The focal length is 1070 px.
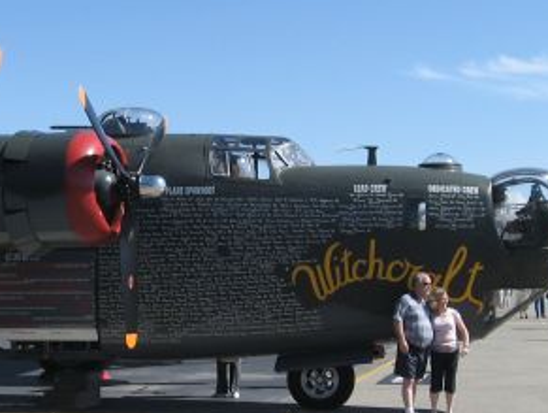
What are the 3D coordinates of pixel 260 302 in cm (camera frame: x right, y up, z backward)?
(-17, -125, -1394)

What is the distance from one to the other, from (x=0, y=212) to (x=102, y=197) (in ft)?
4.24

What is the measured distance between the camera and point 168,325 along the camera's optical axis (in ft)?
46.3

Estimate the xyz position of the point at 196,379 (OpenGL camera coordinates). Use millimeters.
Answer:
(-1419, -3191, -19577)

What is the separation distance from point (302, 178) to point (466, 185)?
2.12 m

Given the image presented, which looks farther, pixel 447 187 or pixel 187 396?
pixel 187 396

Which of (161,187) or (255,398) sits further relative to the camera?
(255,398)

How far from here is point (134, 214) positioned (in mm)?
13923

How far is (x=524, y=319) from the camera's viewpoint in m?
40.4

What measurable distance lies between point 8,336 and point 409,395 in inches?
211

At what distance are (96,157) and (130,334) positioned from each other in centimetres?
230

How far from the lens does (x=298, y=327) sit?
45.6 ft

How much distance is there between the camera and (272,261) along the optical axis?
45.8 ft

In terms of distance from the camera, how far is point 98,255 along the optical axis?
1421 cm

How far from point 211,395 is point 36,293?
3855 millimetres

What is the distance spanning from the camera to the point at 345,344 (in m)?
14.1

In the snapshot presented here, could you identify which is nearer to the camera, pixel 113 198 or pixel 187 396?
pixel 113 198

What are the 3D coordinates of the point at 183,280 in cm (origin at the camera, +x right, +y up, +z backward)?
(-119, -97, -1407)

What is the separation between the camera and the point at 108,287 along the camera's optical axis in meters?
14.1

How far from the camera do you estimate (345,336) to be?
45.8 ft

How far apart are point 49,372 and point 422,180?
6.40m
